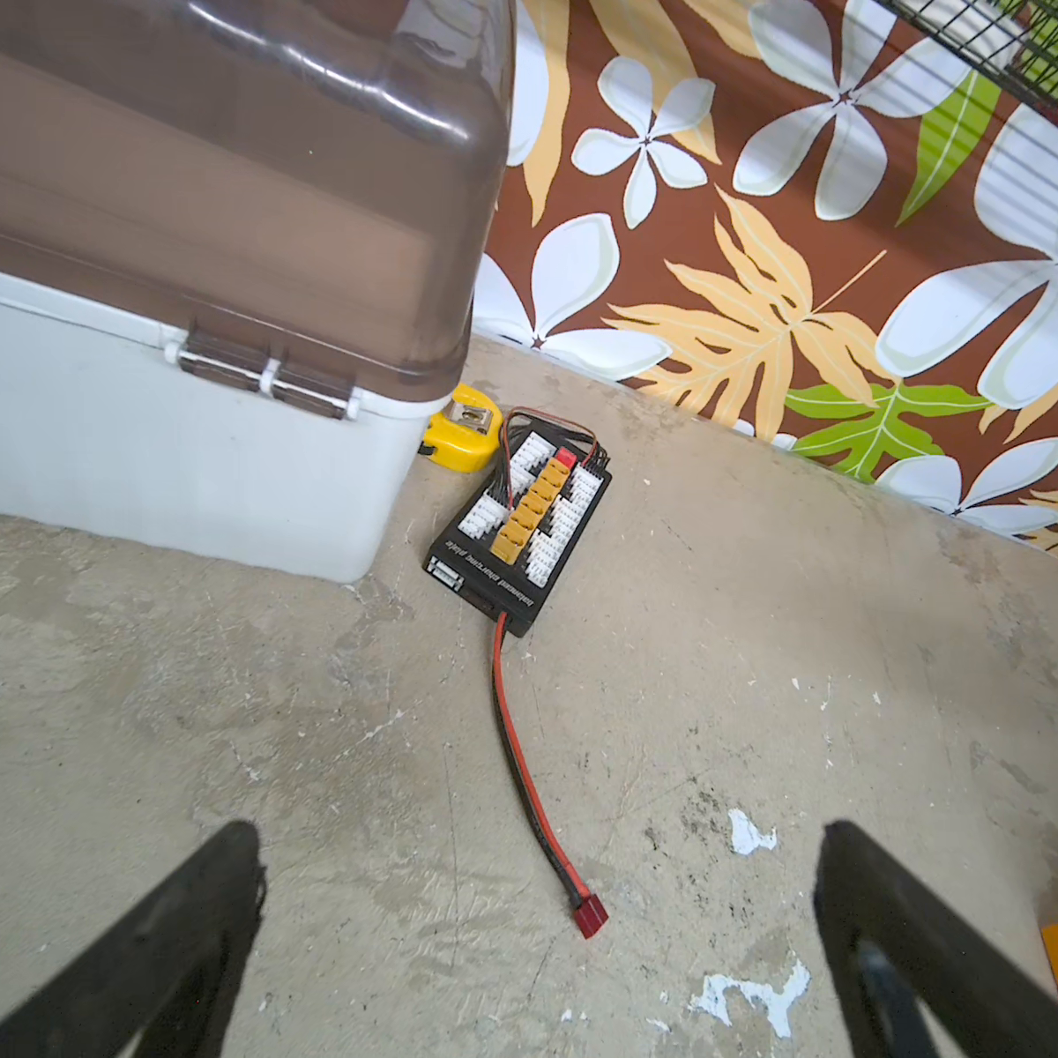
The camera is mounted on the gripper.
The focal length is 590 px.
### Tapping the brown lid on its right side as the camera sees it: will that move the brown lid away from the red plug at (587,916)?
A: no B: yes
B

### In pixel coordinates, is x of the brown lid minus x of the red plug positive or negative?
A: positive B: negative
B

### First claim: the brown lid is not nearer the camera than the red plug. Second claim: the red plug is not nearer the camera than the brown lid. Which is mistaken, the first claim or the second claim?
A: the first claim B: the second claim
A

